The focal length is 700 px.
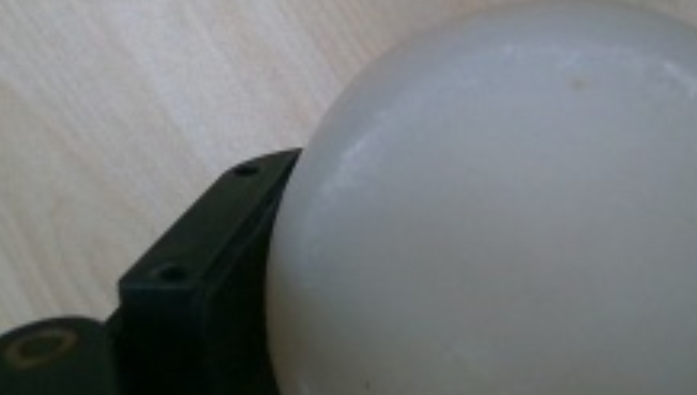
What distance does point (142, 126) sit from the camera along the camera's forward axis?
0.18m

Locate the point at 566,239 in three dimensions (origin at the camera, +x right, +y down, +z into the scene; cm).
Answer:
(2.1, 0.4, 6.6)

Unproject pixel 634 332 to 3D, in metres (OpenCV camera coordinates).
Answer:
(0.028, 0.013, 0.066)

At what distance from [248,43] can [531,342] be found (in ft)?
0.40

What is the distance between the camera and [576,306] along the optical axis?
6.7 cm

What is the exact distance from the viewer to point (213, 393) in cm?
7.2

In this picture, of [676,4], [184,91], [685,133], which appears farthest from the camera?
[184,91]

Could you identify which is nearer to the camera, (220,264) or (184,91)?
(220,264)

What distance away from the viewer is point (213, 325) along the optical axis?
0.07 metres

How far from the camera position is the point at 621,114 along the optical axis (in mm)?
65

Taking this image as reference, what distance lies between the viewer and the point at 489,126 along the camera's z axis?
0.07 metres

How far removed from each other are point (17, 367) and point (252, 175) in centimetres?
3.5

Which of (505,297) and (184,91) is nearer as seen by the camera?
(505,297)

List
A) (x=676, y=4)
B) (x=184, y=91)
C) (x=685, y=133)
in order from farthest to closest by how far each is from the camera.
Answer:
(x=184, y=91) > (x=676, y=4) > (x=685, y=133)

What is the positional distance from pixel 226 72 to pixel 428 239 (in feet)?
0.38

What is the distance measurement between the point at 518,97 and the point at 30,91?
0.501 ft

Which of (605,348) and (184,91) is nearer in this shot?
(605,348)

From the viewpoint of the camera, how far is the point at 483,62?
0.07 meters

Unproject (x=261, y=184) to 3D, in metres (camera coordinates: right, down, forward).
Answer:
(-0.010, -0.002, 0.089)

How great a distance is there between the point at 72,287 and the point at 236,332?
12.8 centimetres

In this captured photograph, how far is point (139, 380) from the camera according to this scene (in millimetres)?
73

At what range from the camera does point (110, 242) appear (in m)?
0.19
